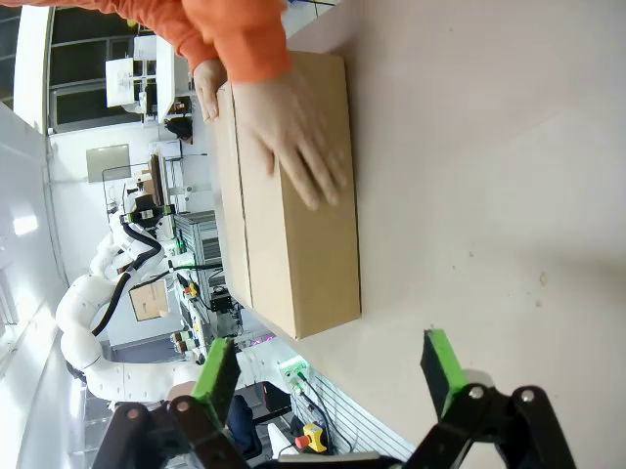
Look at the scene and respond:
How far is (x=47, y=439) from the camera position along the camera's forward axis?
2.739 metres

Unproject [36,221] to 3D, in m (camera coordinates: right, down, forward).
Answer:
(-3.915, -0.320, 3.906)

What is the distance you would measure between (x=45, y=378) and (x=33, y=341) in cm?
49.3

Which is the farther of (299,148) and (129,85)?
(129,85)

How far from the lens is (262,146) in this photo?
0.384m

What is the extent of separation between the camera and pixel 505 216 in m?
0.268

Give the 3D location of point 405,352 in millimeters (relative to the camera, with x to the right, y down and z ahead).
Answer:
(114, 134, 414)

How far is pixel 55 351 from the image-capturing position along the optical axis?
3792mm

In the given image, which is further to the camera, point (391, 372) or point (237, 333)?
point (237, 333)

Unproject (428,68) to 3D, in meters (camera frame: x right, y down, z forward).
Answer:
(0.111, -0.169, 0.301)

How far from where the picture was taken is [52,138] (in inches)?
171.32

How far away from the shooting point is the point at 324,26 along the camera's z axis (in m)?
0.422

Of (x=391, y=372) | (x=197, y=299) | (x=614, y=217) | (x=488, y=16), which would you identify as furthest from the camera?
(x=197, y=299)

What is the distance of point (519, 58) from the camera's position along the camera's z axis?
0.715 feet

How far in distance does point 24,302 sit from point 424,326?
4.599 m

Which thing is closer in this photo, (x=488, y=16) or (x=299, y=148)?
(x=488, y=16)

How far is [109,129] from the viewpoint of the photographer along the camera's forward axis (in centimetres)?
479.4

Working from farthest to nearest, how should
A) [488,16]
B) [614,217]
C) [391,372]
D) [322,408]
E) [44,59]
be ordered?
1. [44,59]
2. [322,408]
3. [391,372]
4. [488,16]
5. [614,217]

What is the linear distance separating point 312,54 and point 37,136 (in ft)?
18.705

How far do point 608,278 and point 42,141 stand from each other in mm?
6213

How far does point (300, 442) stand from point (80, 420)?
4857 millimetres

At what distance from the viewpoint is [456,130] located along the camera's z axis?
293 millimetres

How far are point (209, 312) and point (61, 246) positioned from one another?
4008 millimetres
